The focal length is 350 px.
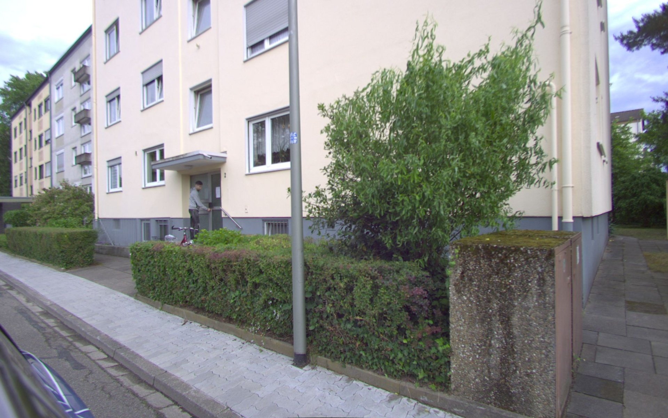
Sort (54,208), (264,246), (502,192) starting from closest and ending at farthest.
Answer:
1. (502,192)
2. (264,246)
3. (54,208)

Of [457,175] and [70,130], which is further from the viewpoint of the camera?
[70,130]

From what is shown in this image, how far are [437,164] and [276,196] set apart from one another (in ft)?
18.4

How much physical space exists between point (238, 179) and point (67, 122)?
82.2 ft

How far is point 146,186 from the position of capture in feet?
41.4

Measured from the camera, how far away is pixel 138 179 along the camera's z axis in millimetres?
12860

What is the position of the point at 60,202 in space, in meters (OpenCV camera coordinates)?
(-12.06, -0.25, 15.62)

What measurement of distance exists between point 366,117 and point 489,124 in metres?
1.05

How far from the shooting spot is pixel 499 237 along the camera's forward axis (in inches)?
101

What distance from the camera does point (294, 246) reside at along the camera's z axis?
4871 millimetres

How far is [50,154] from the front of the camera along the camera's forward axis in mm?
29296

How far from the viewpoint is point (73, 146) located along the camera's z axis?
82.1 ft

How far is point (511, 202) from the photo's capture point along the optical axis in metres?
2.92

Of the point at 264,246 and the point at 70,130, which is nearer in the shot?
the point at 264,246

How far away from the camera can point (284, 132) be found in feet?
27.4

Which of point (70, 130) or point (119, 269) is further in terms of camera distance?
point (70, 130)

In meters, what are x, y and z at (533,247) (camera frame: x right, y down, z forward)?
(1.24, 0.23, 2.10)

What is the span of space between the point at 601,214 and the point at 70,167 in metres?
30.9

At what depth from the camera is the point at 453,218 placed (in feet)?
8.92

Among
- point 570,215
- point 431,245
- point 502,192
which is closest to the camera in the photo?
point 502,192

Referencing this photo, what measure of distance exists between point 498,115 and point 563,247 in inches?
44.1

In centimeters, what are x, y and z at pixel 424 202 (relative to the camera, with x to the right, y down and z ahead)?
(75, -4, 272)

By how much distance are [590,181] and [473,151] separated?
2.54 meters
